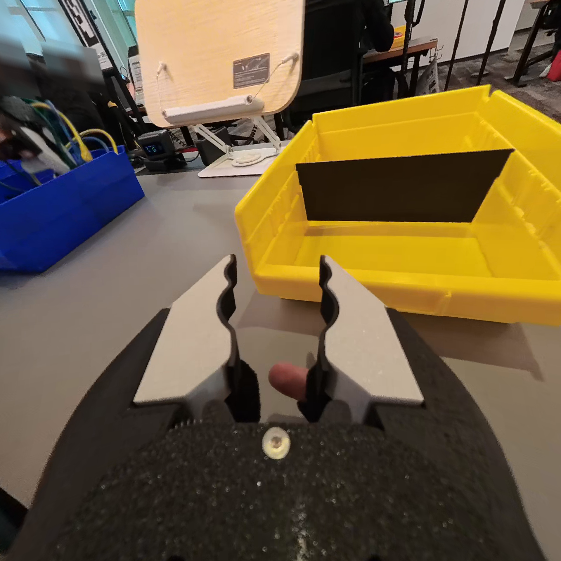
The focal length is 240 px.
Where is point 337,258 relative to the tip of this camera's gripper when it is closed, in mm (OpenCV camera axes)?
(65, -10, 113)

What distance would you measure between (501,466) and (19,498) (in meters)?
0.27

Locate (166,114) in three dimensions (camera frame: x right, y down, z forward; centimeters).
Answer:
(-21.6, -31.7, 44.9)

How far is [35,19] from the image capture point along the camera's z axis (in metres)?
3.80

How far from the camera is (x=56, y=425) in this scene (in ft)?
0.61

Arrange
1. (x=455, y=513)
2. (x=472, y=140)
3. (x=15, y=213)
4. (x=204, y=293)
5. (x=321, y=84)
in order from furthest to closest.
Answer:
(x=321, y=84) → (x=15, y=213) → (x=472, y=140) → (x=204, y=293) → (x=455, y=513)

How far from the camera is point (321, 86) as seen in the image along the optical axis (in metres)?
1.53

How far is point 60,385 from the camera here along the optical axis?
0.21 metres

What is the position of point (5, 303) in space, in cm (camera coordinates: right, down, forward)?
(-38.6, 3.2, 33.1)

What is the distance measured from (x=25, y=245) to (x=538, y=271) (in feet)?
1.91

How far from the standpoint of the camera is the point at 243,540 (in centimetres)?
3.8

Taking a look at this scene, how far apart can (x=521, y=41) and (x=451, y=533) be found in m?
7.68

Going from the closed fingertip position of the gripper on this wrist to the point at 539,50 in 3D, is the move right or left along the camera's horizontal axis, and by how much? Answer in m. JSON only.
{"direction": "right", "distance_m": 3.890}

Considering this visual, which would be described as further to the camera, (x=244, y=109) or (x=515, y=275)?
(x=244, y=109)

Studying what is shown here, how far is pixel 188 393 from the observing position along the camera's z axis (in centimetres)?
6.3

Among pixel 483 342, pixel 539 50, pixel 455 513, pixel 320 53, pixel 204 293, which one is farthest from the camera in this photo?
pixel 539 50

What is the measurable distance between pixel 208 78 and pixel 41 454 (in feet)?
1.82

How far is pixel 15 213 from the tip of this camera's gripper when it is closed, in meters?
0.42

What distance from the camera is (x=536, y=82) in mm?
2786

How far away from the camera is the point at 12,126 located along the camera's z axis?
0.38 meters

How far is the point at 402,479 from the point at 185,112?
55.2cm

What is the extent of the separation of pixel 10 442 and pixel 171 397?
0.24 meters

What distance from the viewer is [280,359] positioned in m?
0.19

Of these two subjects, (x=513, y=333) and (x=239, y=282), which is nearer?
(x=513, y=333)

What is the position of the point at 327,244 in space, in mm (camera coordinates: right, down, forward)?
(57, -43, 284)

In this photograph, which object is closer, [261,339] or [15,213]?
[261,339]

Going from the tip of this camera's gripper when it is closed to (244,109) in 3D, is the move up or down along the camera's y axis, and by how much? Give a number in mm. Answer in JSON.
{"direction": "up", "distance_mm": 274}
